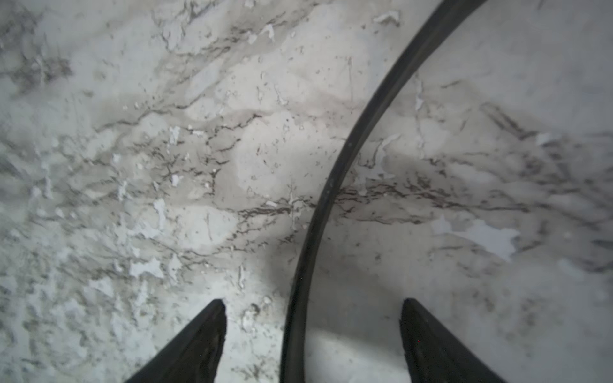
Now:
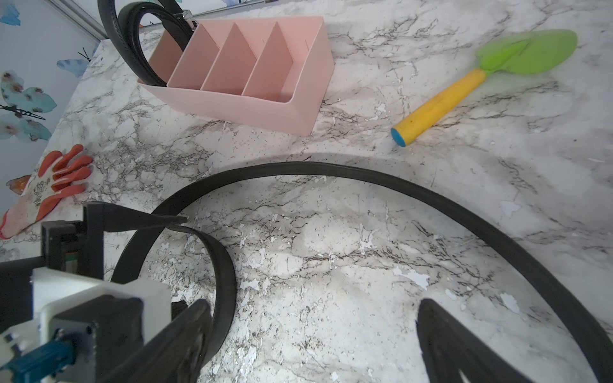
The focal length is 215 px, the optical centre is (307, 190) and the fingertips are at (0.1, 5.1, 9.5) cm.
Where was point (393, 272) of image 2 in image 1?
[431, 228]
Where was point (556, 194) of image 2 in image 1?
out of view
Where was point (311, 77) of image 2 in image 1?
out of view
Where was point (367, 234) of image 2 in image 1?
[373, 148]
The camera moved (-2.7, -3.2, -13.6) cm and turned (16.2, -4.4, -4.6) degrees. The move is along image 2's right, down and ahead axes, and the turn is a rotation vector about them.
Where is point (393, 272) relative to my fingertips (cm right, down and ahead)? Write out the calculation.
In image 1: (431, 228)
Lens distortion: small
Without the rotation = (431, 228) rotated by (-16.2, 4.4, 4.6) degrees = (463, 313)
Parallax in x = 463 - 393 = 70 px
Pixels from centre = 463 - 307 = 156 px
Depth = (focal length × move right - pixels from centre × move ahead) / parallax = (215 × (-2.7) - 156 × (-13.6)) / 70 = (-580.5 - (-2121.6)) / 70 = 1541.1 / 70 = 22.0 cm
Right of the camera ≈ 8.7 cm
Down from the camera ≈ 7.9 cm
From the fingertips = (right, down, depth) - fingertips = (8.7, 7.9, 22.0) - (0.1, 5.1, 9.5) = (8.6, 2.8, 12.5) cm
Would closing now pinch that exact spot? no
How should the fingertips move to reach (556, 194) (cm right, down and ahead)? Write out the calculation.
In image 1: out of view, so can't triangulate
Depth by eye ≈ 19.7 cm
Right of the camera = (x - centre x) × depth / focal length = (556 - 307) × 19.7 / 215 = 22.8 cm
Down from the camera = (y - centre y) × depth / focal length = (194 - 190) × 19.7 / 215 = 0.4 cm
From the fingertips = (right, down, depth) - fingertips = (22.8, 0.4, 19.7) - (0.1, 5.1, 9.5) = (22.7, -4.7, 10.2) cm
Would closing now pinch that exact spot? no
